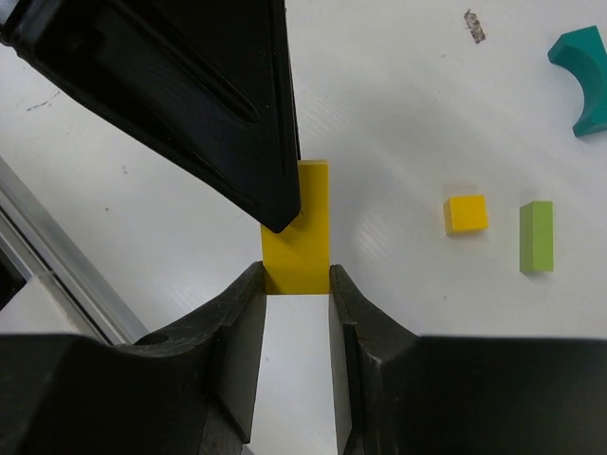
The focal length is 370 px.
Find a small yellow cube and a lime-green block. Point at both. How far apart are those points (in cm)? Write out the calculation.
Small yellow cube: pixel (467, 213), depth: about 27.1 cm
Lime-green block: pixel (536, 236), depth: about 26.2 cm
Gap in the image plane: about 4.8 cm
Depth gap = 27.1 - 26.2 = 0.9 cm
Distance = sqrt(gap in the image plane^2 + depth gap^2) = sqrt(4.8^2 + 0.9^2) = 4.9 cm
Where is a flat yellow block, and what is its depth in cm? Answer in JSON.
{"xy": [298, 227], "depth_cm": 13.5}
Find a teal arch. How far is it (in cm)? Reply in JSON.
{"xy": [583, 81], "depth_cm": 28.9}
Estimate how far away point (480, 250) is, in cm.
28.9
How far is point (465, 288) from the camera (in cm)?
28.7
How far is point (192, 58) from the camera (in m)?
0.094
